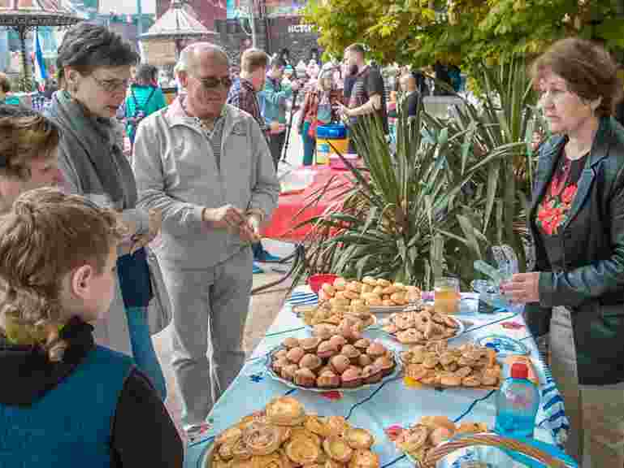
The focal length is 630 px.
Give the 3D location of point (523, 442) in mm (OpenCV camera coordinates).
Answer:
(395, 389, 1178)

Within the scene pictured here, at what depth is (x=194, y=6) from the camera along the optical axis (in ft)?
132

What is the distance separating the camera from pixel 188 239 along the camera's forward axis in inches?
106

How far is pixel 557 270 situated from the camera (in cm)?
221

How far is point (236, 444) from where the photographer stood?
4.39 ft

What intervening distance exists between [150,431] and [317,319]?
111 cm

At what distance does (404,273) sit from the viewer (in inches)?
124

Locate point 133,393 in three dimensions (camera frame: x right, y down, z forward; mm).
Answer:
(-295, 264, 1035)

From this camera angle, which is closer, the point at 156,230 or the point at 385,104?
the point at 156,230

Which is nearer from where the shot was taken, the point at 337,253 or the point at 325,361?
the point at 325,361

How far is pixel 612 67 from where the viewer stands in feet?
7.00

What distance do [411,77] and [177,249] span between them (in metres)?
6.19

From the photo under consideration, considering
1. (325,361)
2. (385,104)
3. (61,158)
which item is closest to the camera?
(325,361)

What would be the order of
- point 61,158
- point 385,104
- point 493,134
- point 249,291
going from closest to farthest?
point 61,158
point 249,291
point 493,134
point 385,104

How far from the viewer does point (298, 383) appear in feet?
5.50

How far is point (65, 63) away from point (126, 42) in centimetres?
24

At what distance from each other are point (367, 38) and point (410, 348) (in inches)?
256

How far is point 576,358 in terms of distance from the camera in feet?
7.06

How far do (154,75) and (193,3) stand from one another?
35.7 metres

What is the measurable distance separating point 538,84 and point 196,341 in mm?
1760

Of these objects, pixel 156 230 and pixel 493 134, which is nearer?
pixel 156 230

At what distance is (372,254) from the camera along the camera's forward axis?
3291 millimetres

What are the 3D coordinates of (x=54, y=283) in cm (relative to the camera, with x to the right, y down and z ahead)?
(-43, 8, 104)
